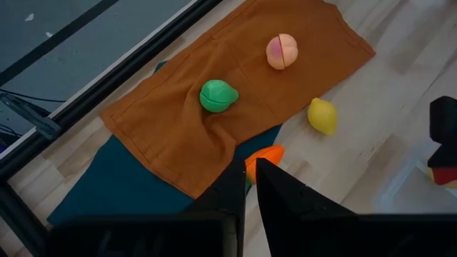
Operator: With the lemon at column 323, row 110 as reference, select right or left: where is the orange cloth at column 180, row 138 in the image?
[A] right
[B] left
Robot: [B]
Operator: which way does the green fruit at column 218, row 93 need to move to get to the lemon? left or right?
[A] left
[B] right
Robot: [B]
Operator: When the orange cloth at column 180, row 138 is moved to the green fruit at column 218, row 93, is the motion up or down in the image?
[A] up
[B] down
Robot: [A]
